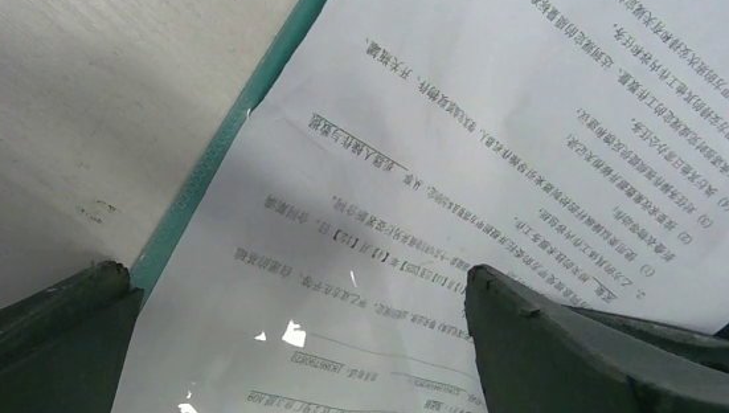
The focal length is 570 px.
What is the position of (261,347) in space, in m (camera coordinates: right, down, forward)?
(-0.034, 0.046, 0.184)

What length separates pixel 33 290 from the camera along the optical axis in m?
0.134

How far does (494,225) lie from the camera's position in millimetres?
234

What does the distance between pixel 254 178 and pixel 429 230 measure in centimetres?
7.8

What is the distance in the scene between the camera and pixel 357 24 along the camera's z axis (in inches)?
6.41

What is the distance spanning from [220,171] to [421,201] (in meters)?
0.079

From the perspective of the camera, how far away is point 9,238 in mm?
126

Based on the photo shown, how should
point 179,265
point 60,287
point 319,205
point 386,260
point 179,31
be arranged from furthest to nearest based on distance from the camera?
point 386,260
point 319,205
point 179,265
point 179,31
point 60,287

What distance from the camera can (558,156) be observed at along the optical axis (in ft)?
0.751

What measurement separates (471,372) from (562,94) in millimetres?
129

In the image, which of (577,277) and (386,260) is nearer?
(386,260)

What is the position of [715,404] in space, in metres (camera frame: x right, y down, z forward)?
(0.037, 0.021, 0.064)

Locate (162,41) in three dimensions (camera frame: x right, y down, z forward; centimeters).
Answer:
(-4.8, -3.9, 13.2)

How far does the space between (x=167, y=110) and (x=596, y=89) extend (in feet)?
0.531

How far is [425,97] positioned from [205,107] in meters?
0.075

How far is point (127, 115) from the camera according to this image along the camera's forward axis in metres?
0.133

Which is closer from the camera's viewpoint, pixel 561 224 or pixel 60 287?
pixel 60 287

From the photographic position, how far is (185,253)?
0.156m

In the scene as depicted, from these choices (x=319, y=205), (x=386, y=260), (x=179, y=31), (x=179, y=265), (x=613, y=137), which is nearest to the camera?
(x=179, y=31)

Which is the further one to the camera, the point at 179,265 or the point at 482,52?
the point at 482,52

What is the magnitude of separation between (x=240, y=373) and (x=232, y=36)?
106mm

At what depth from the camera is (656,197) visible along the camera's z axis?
24.4cm

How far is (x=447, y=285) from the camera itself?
0.231 metres
